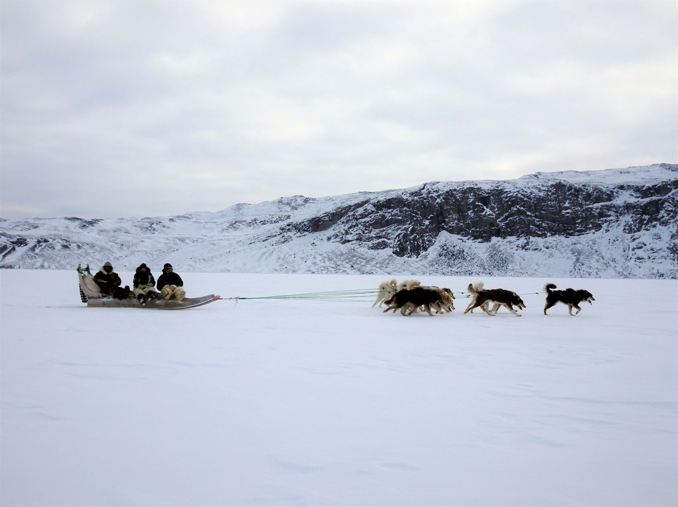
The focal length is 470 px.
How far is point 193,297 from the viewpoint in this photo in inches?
883

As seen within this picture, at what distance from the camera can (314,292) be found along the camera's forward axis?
24938 millimetres

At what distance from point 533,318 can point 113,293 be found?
12636 mm

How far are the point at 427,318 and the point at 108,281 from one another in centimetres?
996

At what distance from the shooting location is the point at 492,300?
45.1 feet

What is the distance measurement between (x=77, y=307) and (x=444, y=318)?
1153cm

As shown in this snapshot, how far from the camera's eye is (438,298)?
13.6 metres

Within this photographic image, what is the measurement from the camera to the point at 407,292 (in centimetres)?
1351

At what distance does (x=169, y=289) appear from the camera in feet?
47.0

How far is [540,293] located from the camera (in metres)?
25.2

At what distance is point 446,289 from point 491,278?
5852 cm

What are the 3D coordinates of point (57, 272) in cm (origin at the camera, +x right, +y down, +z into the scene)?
(-3807, 259, 6322)

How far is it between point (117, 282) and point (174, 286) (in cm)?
237

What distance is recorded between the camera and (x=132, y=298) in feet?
48.5

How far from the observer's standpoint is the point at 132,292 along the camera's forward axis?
14789 mm

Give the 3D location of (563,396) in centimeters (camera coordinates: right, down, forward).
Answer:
(231, 148, 481)

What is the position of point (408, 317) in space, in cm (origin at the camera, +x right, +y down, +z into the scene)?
(195, 181, 1313)
